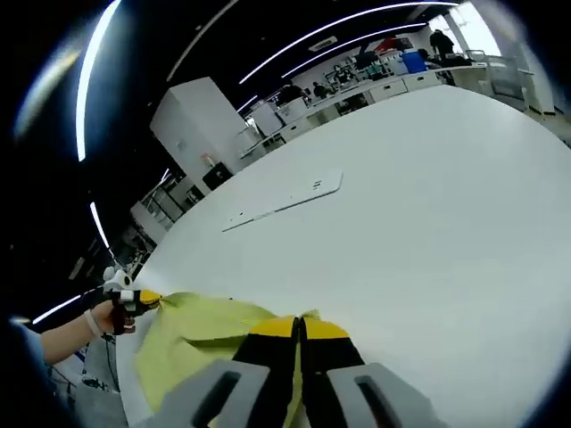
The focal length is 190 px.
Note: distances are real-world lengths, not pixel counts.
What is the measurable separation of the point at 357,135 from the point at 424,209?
326 mm

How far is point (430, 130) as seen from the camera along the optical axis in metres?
0.231

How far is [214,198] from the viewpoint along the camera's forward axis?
2.988 feet

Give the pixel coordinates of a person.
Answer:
(442, 43)

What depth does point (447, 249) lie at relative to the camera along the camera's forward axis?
0.352 feet

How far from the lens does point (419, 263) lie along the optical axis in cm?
11.7

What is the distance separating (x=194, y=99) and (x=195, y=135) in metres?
0.666

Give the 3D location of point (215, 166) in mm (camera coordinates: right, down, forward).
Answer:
(-1169, -909, 2450)

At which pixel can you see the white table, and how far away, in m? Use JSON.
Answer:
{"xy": [428, 205], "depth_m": 0.145}

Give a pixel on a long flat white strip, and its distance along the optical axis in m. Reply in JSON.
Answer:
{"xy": [278, 206], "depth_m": 0.331}

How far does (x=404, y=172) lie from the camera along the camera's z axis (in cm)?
19.9

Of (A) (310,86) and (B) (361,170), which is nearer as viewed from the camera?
(B) (361,170)

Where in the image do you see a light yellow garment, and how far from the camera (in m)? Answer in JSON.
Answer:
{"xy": [201, 343], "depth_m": 0.164}

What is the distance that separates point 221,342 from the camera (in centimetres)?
15.3

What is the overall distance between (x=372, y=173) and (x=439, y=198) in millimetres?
114

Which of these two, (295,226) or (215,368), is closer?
(215,368)

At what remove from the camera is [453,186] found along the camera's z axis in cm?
13.7

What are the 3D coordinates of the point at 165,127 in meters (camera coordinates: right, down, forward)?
(-2.210, -1.711, 2.274)

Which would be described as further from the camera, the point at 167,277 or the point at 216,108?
the point at 216,108

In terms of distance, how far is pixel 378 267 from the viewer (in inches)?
5.38

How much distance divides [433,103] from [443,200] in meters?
0.406
